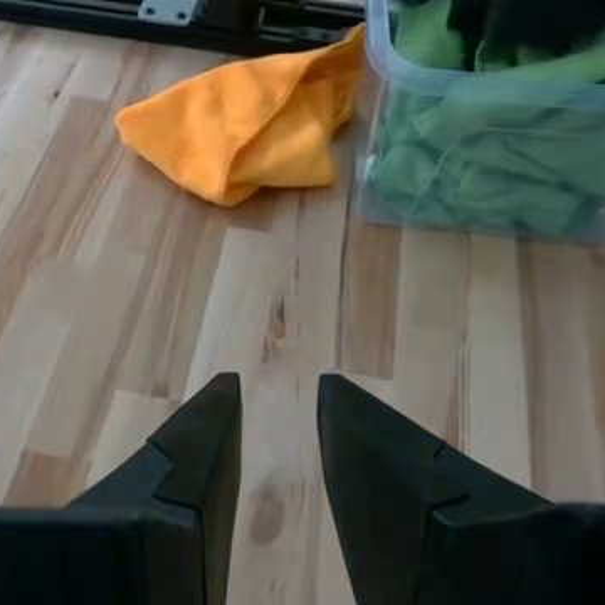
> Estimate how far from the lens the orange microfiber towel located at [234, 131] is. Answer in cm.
about 41.5 cm
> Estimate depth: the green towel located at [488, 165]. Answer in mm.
about 362 mm
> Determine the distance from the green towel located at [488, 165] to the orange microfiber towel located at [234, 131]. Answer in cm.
about 18.2 cm
